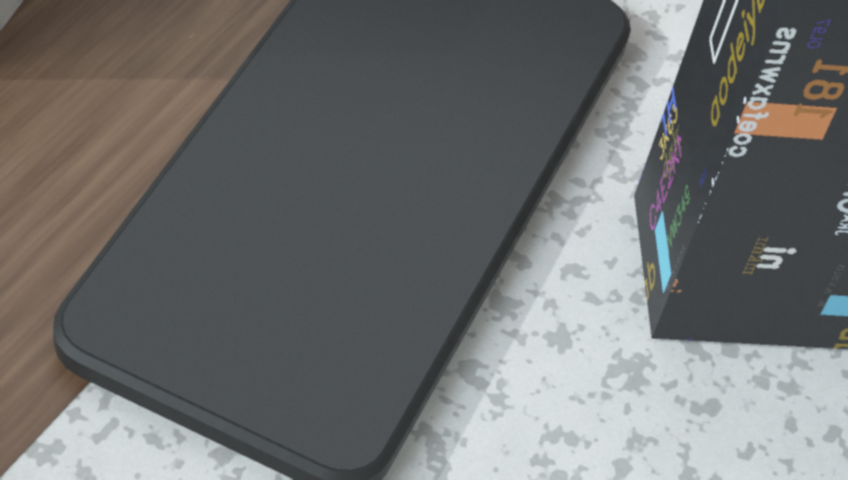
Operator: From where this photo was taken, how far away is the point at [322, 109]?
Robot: 0.412 m
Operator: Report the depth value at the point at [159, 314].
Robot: 0.373 m
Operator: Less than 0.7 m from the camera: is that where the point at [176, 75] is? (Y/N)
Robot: Y
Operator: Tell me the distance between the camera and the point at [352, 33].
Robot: 0.427 m
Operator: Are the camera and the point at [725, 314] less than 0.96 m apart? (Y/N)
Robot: Y
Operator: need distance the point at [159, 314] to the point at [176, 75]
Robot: 0.072 m
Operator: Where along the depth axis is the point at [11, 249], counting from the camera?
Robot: 0.388 m
